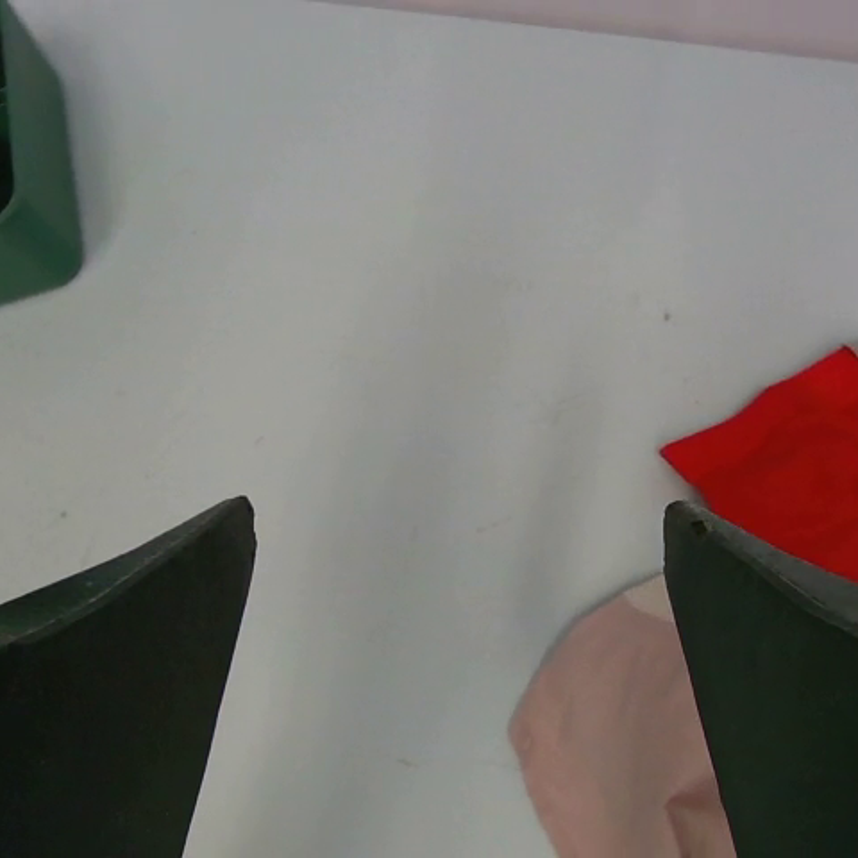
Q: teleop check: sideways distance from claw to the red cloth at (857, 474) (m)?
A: Right: 0.212 meters
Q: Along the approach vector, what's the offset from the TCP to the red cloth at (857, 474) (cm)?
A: ~13.2 centimeters
